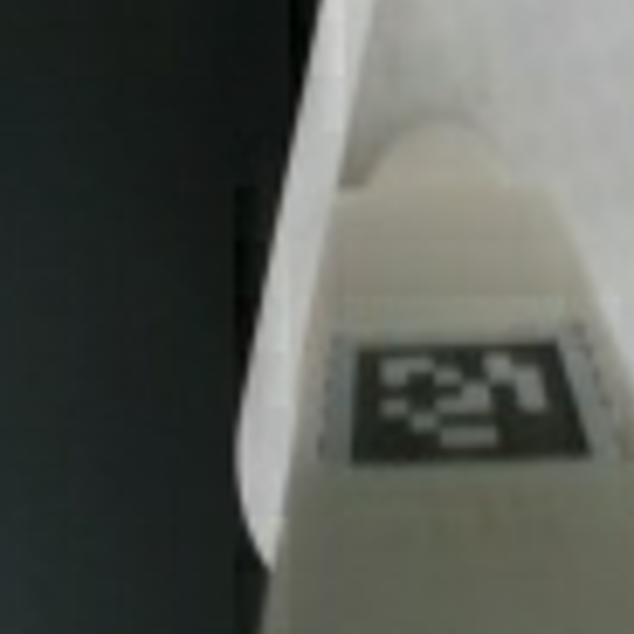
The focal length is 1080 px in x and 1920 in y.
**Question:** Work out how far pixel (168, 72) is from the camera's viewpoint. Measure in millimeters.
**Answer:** 179

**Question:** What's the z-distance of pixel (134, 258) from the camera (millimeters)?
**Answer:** 185

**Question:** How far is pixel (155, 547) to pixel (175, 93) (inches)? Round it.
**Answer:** 2

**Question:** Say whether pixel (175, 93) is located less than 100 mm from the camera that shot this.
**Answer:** no

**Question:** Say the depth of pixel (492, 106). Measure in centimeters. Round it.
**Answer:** 17

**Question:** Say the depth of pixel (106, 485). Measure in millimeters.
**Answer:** 191

